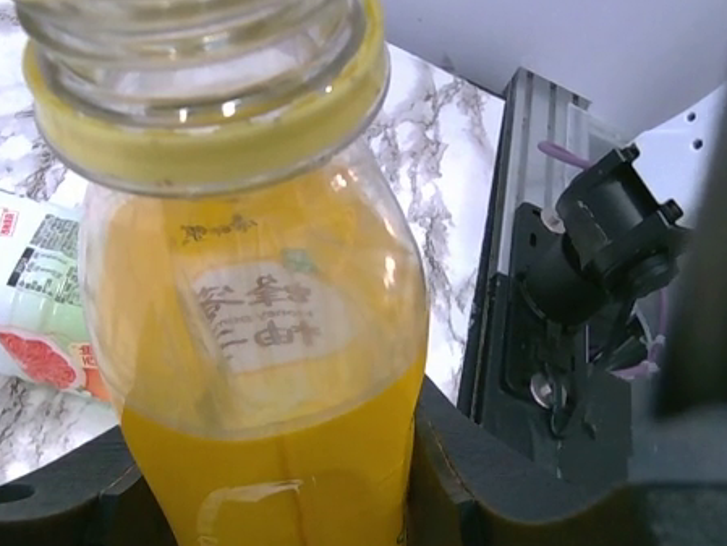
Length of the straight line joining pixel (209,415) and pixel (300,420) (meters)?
0.011 meters.
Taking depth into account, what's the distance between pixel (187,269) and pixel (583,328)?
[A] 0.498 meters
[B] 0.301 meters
A
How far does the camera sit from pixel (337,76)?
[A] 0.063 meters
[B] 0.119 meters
A
